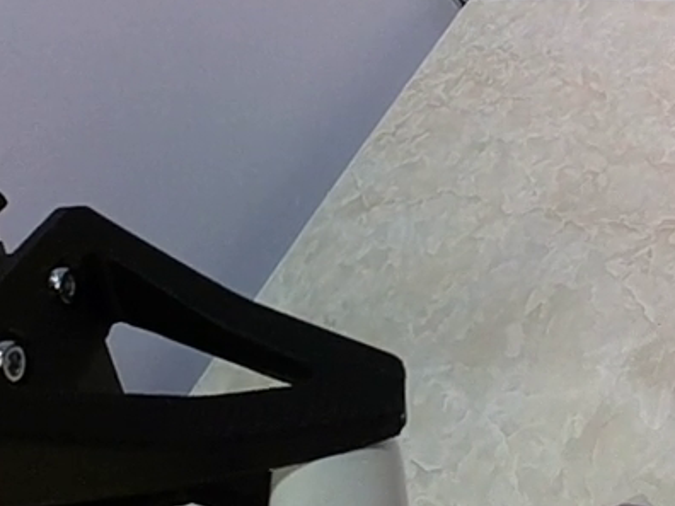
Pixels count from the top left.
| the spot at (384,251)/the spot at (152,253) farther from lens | The spot at (384,251) |
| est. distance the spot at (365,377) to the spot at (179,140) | 54.0 cm |
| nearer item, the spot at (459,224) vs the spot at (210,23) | The spot at (459,224) |
